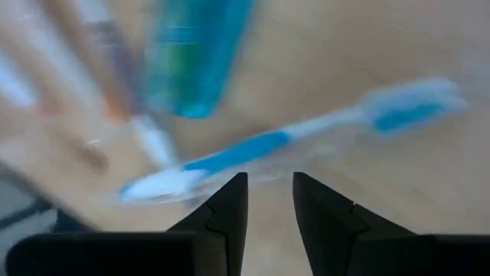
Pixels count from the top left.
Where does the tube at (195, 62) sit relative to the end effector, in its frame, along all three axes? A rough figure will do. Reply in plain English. It's 0.04 metres left, 0.05 metres up and 0.03 metres forward.
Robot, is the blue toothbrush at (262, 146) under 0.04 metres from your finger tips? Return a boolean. True
